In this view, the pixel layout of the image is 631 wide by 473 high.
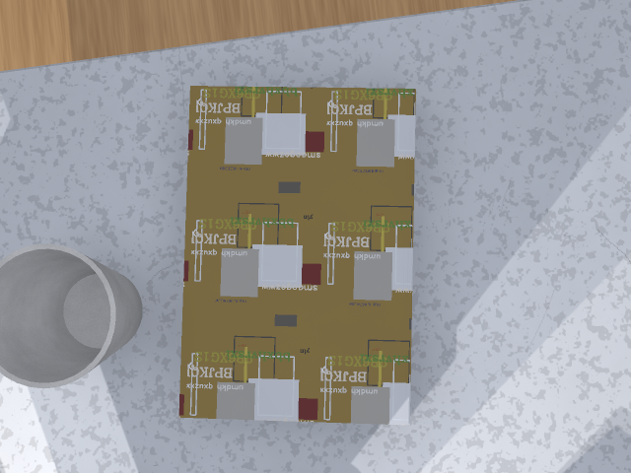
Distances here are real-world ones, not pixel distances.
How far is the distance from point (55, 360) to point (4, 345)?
3.9cm

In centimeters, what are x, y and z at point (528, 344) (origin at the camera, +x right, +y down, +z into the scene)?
(14.1, 7.2, 56.5)

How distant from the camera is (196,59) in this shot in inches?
23.16

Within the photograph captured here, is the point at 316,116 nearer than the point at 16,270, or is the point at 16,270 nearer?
the point at 16,270

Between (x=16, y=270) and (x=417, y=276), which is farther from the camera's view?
(x=417, y=276)

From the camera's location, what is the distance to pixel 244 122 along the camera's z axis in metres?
0.557

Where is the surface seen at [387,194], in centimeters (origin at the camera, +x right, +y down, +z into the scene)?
(4.7, -2.7, 54.9)

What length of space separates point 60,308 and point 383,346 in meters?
0.218

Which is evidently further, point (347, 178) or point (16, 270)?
point (347, 178)

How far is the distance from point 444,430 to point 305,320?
119 millimetres

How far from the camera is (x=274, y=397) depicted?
0.545 m

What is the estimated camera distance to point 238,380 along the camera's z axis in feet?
1.795

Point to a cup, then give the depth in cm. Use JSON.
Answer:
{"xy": [61, 314], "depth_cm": 57.5}

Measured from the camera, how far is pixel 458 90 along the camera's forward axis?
578 millimetres

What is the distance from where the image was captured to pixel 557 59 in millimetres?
575

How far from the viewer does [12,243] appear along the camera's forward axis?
58.7cm

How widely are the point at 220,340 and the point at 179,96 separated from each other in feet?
0.562

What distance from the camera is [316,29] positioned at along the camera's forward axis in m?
0.586
